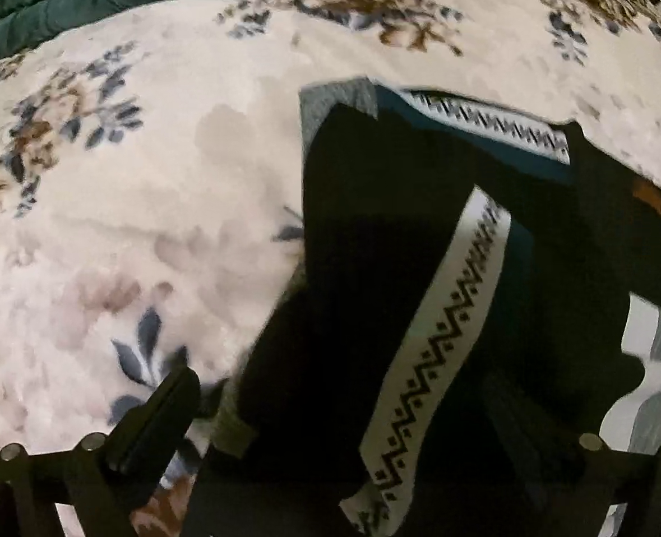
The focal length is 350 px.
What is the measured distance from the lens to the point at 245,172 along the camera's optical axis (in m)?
0.192

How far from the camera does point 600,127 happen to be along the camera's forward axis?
8.11 inches

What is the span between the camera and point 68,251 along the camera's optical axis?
0.178 m

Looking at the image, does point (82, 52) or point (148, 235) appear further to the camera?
point (82, 52)

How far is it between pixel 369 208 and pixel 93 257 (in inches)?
6.63

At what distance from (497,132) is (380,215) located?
0.103 m

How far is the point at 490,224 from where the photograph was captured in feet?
0.544

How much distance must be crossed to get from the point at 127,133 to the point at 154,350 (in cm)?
16.2

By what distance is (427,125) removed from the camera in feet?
0.608

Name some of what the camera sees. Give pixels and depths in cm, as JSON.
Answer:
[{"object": "small black garment", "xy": [393, 235], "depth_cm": 16.1}, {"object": "floral blanket", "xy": [141, 202], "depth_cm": 18.8}]

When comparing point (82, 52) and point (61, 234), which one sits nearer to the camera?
point (61, 234)

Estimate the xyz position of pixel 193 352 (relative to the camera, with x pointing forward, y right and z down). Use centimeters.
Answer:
(15.7, -6.8, 4.2)

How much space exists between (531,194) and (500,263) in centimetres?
5.6

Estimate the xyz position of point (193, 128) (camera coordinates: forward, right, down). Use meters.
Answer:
(0.206, -0.093, -0.095)

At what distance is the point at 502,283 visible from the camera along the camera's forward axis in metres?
0.157

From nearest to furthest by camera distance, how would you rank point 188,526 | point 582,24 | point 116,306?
point 188,526 → point 116,306 → point 582,24

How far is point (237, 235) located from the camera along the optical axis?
179 millimetres

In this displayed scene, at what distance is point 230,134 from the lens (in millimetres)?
203
